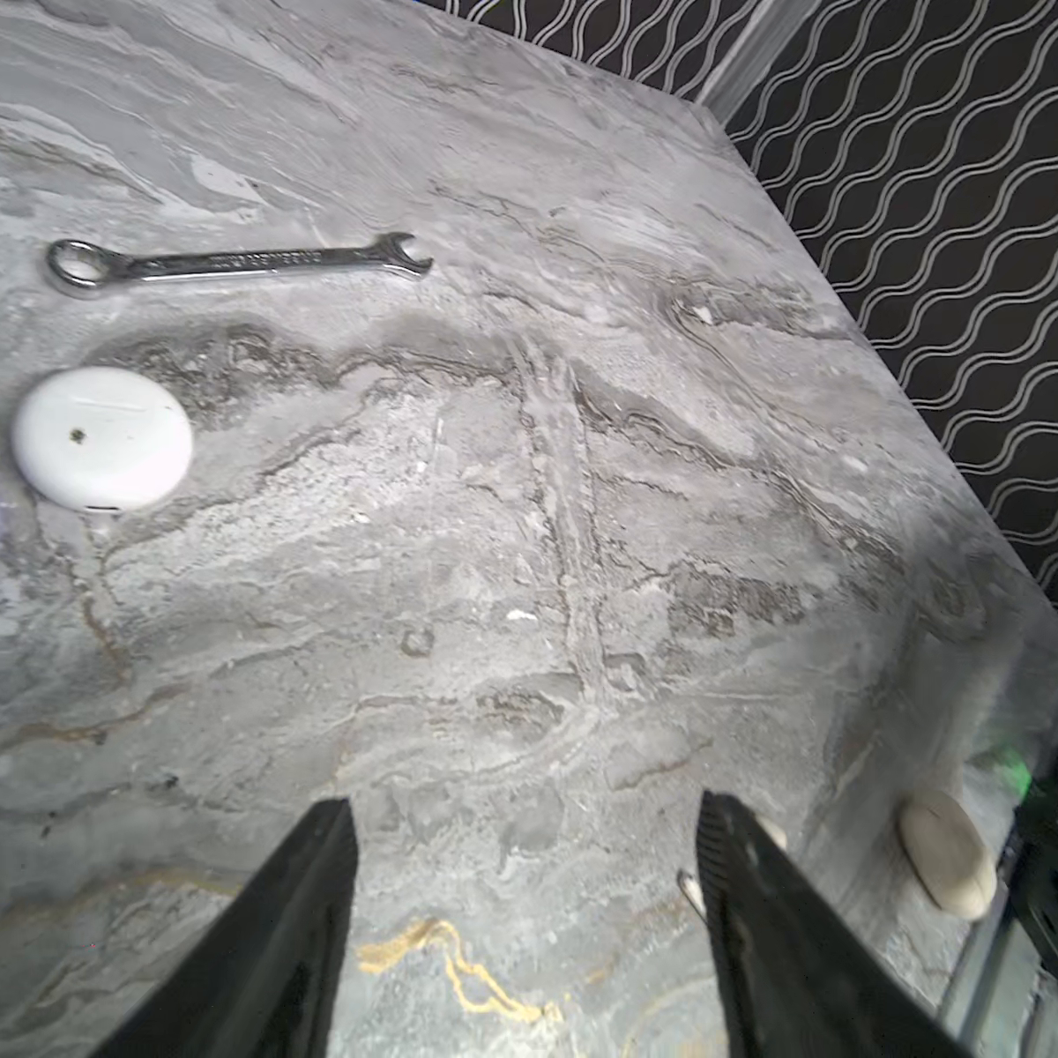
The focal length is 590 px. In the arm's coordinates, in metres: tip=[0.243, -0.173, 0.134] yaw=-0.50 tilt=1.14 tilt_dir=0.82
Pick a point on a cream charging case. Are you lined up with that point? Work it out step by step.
Cream charging case: pixel (102, 435)
Spot straight below the gripper: (331, 888)
Offset right in the picture ≈ -0.100 m
Offset up in the picture ≈ 0.113 m
Picture right, in the arm's axes = (cos(yaw), sin(yaw)) = (cos(-0.50), sin(-0.50)) = (0.878, -0.479)
Picture up, in the arm's axes = (-sin(yaw), cos(yaw)) = (0.479, 0.878)
Move = offset right * picture right + offset up * picture up = -0.100 * (0.878, -0.479) + 0.113 * (0.479, 0.878) = (-0.034, 0.147) m
New position = tip + move = (0.243, -0.173) + (-0.034, 0.147) = (0.209, -0.026) m
Distance to move = sqrt((-0.034)^2 + 0.147^2) = 0.151 m
Lined up (within 0.02 m)? 0.151 >= 0.02, so no
